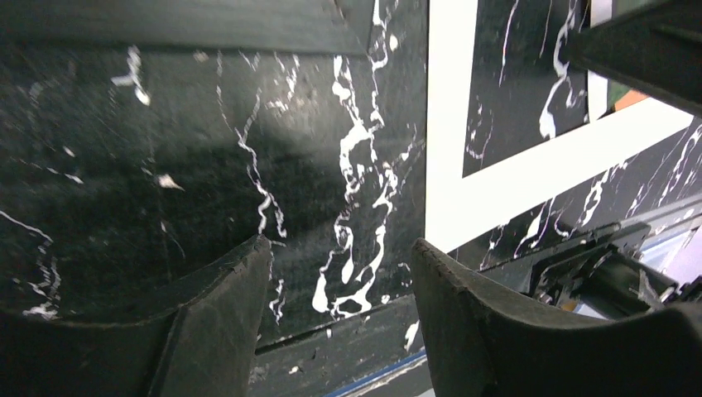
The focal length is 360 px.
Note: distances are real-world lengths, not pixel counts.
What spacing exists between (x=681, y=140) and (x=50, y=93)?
46.8 centimetres

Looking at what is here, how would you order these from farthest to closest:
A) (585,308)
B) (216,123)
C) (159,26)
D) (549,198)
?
(585,308), (549,198), (216,123), (159,26)

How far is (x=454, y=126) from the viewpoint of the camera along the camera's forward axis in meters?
0.18

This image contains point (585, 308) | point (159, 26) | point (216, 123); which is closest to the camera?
point (159, 26)

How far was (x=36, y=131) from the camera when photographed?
0.10 metres

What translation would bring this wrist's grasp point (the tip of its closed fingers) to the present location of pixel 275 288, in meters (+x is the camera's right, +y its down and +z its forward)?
(-0.030, 0.023, 0.019)

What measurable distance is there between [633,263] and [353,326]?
28.9 cm

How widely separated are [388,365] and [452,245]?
10.4cm

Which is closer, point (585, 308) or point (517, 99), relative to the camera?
point (517, 99)

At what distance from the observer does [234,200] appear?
13.7cm

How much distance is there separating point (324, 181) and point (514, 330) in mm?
105

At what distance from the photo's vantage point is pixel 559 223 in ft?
0.94

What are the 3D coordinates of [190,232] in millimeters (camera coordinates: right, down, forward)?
(-58, 12, 134)

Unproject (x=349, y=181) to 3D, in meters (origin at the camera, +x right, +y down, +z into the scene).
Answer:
(0.002, -0.009, 0.161)

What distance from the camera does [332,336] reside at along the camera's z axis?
208 millimetres

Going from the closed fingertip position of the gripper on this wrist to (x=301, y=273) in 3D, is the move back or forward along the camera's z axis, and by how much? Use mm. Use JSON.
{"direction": "forward", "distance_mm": 23}

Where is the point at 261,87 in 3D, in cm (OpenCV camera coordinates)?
(-2.9, -3.9, 12.2)

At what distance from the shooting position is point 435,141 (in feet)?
0.58

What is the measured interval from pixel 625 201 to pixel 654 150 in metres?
0.05

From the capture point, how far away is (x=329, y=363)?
0.22 metres

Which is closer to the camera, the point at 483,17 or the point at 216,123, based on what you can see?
the point at 216,123

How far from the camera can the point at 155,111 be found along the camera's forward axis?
0.361 feet

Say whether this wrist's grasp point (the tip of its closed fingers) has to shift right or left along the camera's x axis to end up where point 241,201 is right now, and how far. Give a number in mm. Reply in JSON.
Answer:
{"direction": "left", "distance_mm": 38}

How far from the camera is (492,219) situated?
23.4cm

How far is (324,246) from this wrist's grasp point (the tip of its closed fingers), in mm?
23

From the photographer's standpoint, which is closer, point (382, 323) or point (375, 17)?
point (375, 17)

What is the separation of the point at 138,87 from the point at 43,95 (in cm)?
2.3
